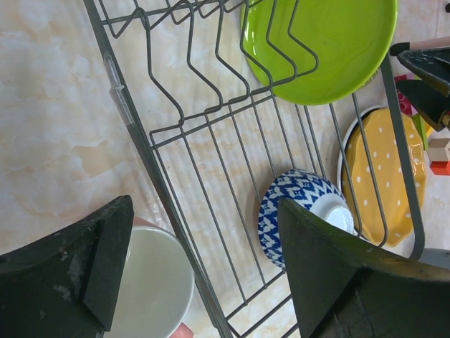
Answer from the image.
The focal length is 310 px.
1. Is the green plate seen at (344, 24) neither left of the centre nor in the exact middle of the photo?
Yes.
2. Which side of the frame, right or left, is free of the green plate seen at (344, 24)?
Left.
